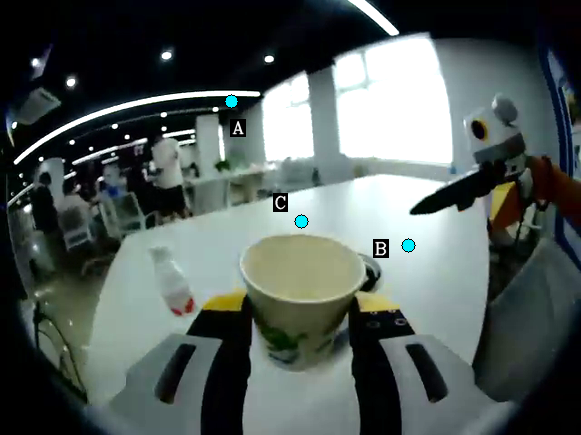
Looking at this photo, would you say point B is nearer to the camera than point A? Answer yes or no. yes
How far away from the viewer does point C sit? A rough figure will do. Depth: 0.76 m.
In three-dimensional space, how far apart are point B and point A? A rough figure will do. ~5.94 m
